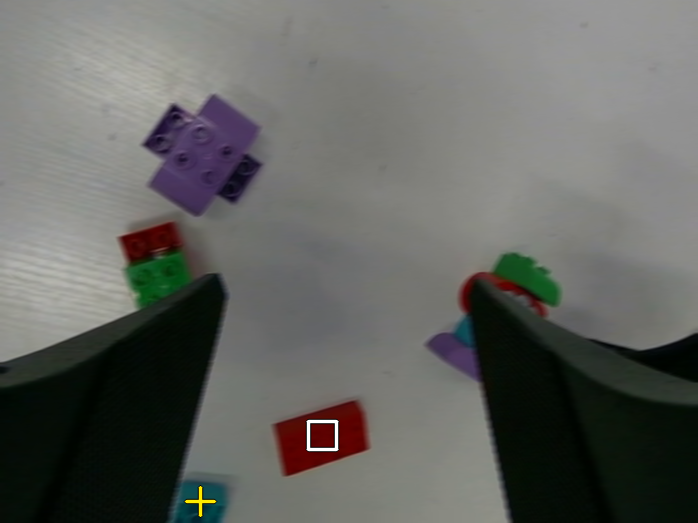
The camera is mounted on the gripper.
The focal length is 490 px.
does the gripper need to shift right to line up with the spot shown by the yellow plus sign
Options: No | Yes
No
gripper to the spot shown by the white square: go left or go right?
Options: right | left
left
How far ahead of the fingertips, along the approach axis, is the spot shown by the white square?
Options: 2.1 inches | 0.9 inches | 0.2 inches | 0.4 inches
0.9 inches
